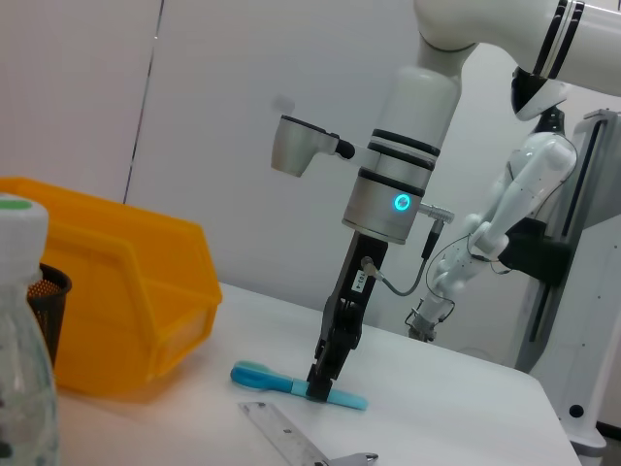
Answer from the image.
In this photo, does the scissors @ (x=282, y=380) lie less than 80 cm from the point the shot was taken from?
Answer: yes
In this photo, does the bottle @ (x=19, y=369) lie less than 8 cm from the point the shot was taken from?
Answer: no
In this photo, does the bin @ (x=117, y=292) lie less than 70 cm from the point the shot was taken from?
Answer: yes
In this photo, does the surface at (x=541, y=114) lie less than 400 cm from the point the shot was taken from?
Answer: yes
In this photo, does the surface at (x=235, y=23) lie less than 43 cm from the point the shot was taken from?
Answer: no
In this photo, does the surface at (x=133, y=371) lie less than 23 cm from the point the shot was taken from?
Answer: no
